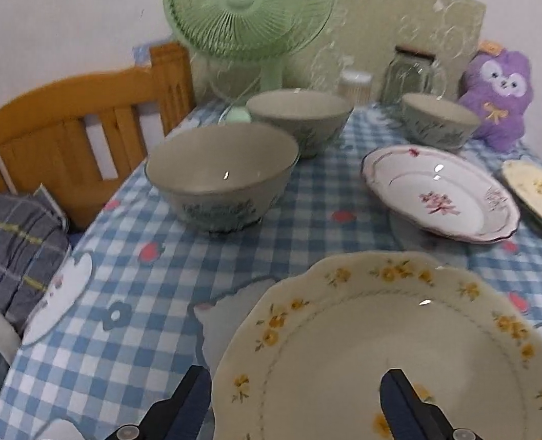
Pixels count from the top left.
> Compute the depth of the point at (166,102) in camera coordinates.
about 599 mm
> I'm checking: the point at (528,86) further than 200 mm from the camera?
yes
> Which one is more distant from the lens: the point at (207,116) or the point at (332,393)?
the point at (207,116)
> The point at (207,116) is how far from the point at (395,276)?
about 453 mm
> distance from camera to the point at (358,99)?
about 519 mm
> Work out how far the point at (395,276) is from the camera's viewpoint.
about 203 mm
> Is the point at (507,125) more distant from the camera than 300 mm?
yes
